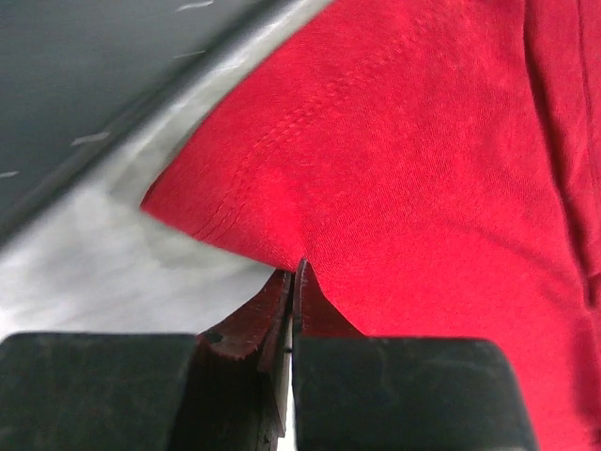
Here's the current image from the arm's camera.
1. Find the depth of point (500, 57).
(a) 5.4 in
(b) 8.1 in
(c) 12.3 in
(a) 5.4 in
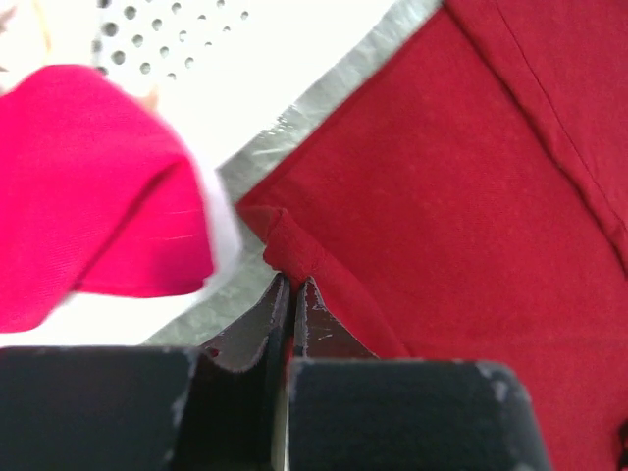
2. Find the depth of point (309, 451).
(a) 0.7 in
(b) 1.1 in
(b) 1.1 in
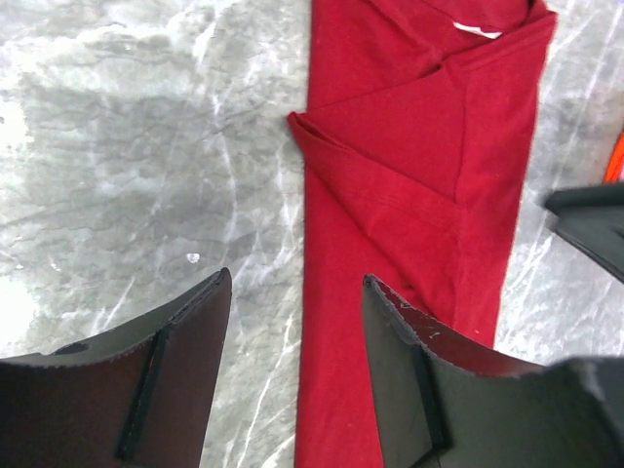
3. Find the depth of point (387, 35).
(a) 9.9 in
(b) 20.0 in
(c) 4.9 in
(a) 9.9 in
